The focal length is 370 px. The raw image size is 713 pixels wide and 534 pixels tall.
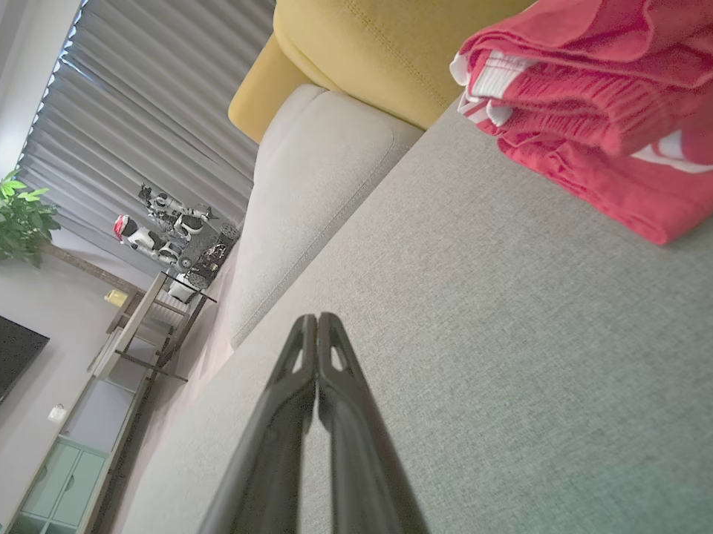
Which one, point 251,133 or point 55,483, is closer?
point 55,483

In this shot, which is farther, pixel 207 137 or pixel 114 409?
pixel 207 137

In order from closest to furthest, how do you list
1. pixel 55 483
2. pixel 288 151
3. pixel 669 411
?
pixel 669 411 → pixel 288 151 → pixel 55 483

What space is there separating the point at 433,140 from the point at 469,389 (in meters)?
0.28

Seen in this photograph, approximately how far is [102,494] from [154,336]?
160.7 centimetres

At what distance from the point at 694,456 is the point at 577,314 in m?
0.07

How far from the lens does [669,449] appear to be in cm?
12.8

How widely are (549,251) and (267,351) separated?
305 mm

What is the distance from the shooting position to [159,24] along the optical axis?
305.0 cm

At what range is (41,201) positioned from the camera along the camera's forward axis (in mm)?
2987

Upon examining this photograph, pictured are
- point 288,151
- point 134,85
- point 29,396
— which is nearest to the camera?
point 288,151

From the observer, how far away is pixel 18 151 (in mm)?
3177

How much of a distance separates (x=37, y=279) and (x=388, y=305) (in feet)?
12.48

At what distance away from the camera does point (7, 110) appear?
9.904 feet

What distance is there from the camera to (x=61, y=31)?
9.435ft

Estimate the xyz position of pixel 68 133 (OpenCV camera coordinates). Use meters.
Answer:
(-2.709, -1.281, 3.230)

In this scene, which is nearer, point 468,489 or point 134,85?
point 468,489

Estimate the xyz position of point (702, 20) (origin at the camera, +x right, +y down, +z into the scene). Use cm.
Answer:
(10.5, -7.5, 12.2)

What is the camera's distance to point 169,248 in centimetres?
359.3

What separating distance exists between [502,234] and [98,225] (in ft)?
14.48

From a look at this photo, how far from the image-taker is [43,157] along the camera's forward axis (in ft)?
10.73

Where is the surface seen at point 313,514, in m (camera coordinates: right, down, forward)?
(-0.026, 0.153, 0.212)

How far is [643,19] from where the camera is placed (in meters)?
0.13
